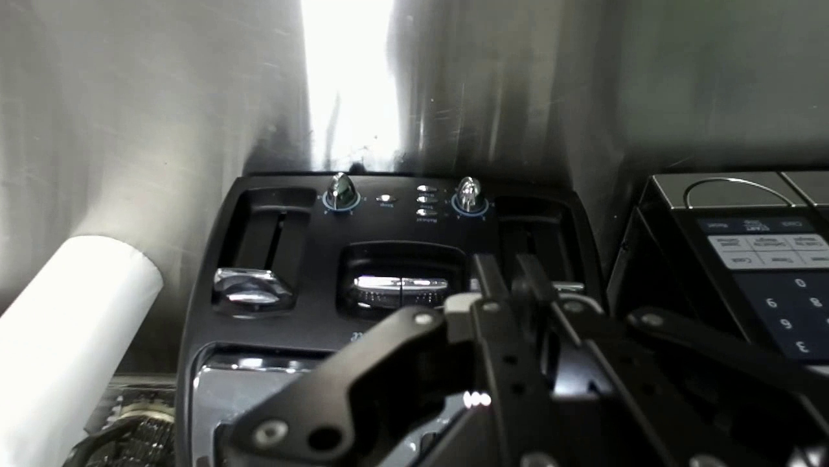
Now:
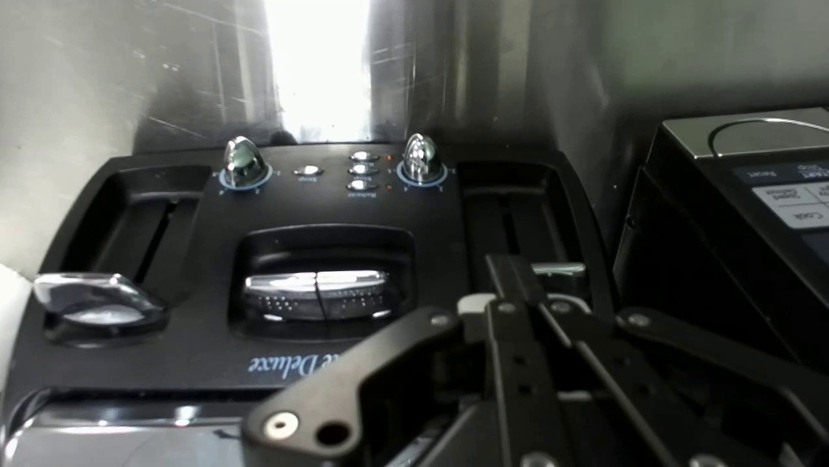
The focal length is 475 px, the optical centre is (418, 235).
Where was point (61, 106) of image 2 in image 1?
[201, 135]
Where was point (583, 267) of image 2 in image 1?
[583, 286]
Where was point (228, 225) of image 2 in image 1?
[332, 237]
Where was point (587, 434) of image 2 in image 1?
on the gripper
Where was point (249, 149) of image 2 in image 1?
[345, 180]
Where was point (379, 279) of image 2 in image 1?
[443, 284]
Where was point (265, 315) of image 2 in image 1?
[359, 303]
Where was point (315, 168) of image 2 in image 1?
[391, 197]
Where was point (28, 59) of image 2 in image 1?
[184, 103]
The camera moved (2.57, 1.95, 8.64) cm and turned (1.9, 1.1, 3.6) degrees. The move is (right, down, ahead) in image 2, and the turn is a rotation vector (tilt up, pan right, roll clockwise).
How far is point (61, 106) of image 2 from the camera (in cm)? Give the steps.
In image 1: (201, 135)
Lens distortion: small
With the camera's turn undone = (201, 135) rotated by (-1.9, -1.1, -3.6) degrees = (186, 165)
Disparity in x = 186 - 61 = 125 px
Pixels from centre = 186 - 418 = -232 px
Depth = (focal length * move right - pixels from centre * move ahead) / disparity = (475 * 2.57 - (-232) * 8.64) / 125 = (1220.75 - (-2004.48)) / 125 = 3225.23 / 125 = 25.8 cm
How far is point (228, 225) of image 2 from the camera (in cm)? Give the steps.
In image 1: (332, 237)
Lens distortion: small
With the camera's turn undone = (332, 237) rotated by (-1.9, -1.1, -3.6) degrees = (323, 258)
Disparity in x = 323 - 228 = 95 px
Pixels from centre = 323 - 418 = -95 px
Depth = (focal length * move right - pixels from centre * move ahead) / disparity = (475 * 2.57 - (-95) * 8.64) / 95 = (1220.75 - (-820.8)) / 95 = 2041.55 / 95 = 21.5 cm
